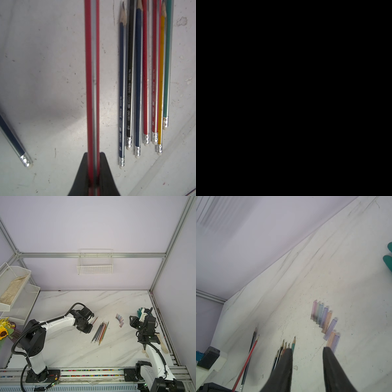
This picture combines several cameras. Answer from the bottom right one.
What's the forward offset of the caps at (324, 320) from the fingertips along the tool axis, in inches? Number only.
5.7
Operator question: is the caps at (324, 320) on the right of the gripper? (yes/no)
yes
